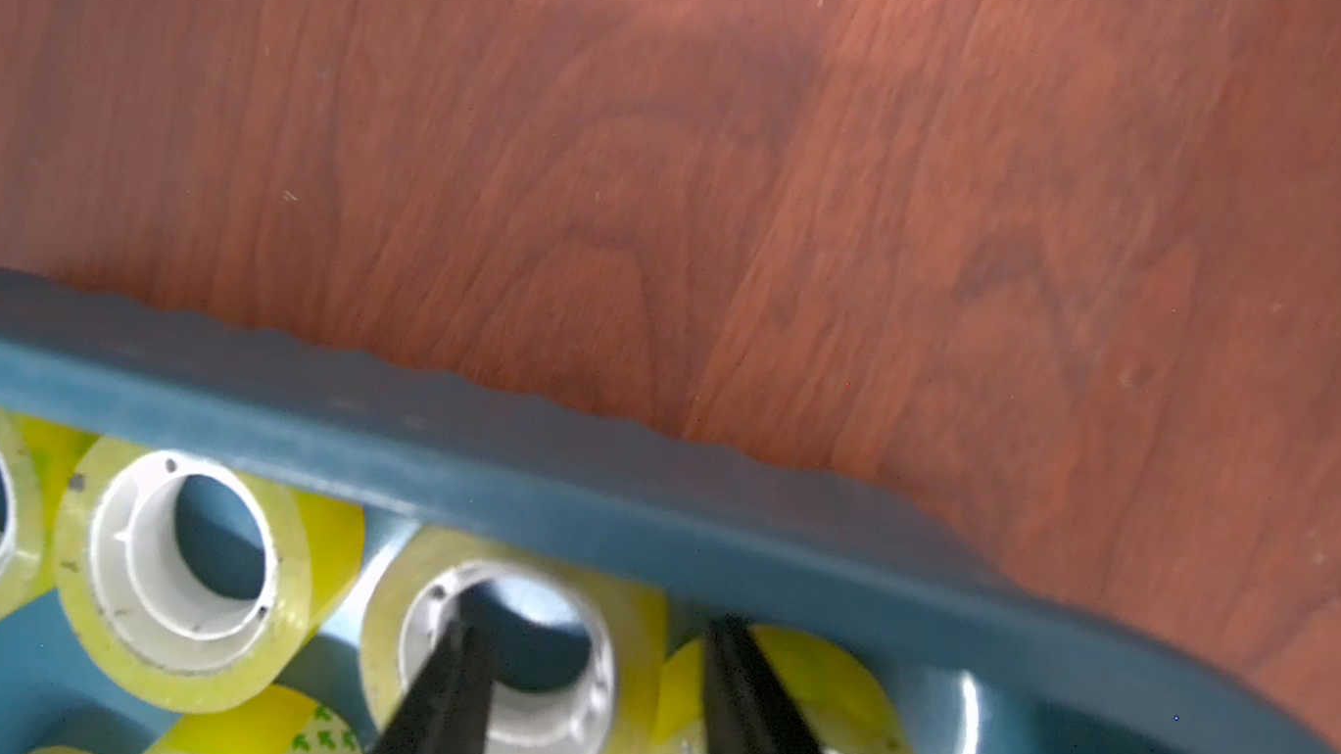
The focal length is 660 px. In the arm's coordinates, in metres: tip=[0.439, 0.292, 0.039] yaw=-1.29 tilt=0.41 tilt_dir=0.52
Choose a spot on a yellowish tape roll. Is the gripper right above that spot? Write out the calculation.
Yellowish tape roll: at (568, 741)
Where the gripper would land: (614, 653)
Offset right in the image ~ -0.008 m
Offset up in the image ~ -0.017 m
Image right, in the arm's axes = (cos(yaw), sin(yaw)) = (cos(-1.29), sin(-1.29)) = (0.277, -0.961)
Image up, in the arm's axes = (-sin(yaw), cos(yaw)) = (0.961, 0.277)
Move = offset right * image right + offset up * image up = -0.008 * (0.277, -0.961) + (-0.017) * (0.961, 0.277) = (-0.019, 0.003) m
Goal = tip + move = (0.439, 0.292) + (-0.019, 0.003) = (0.420, 0.295) m
Distance to move = sqrt((-0.019)**2 + 0.003**2) = 0.019 m
Lined up (within 0.02 m)? 0.019 < 0.02, so yes
